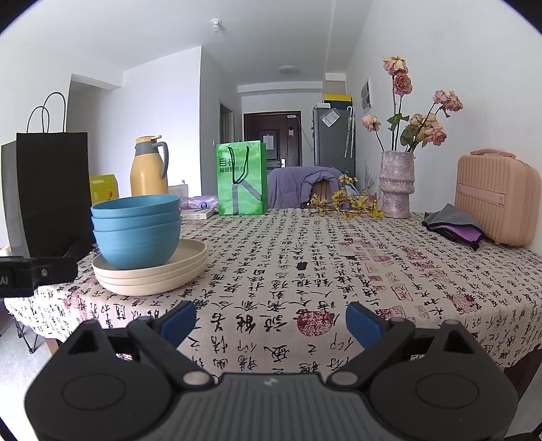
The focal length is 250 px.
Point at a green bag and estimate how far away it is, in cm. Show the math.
Location: (241, 167)
Edges: (217, 179), (266, 177)
Size in the image = sqrt((266 - 217)**2 + (179 - 177)**2) = 49 px
Actual size ~ 19.0 cm
Depth = focal length * actual size / size in the image = 250 * 19.0 / 49 = 96.9 cm
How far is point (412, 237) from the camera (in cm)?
58.5
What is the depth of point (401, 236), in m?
0.606
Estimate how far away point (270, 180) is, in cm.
159.4
